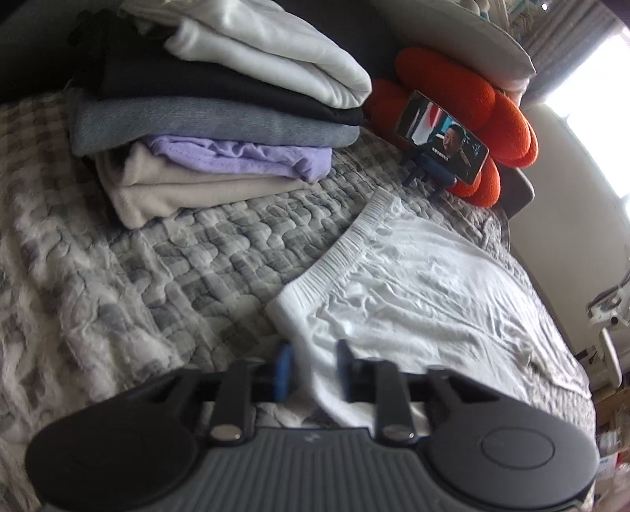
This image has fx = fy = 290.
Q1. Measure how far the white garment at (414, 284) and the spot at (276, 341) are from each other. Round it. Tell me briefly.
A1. My estimate is 15cm.

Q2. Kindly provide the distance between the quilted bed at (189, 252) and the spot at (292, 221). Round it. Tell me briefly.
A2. Just about 9cm.

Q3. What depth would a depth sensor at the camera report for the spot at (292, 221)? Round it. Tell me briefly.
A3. Maybe 24cm.

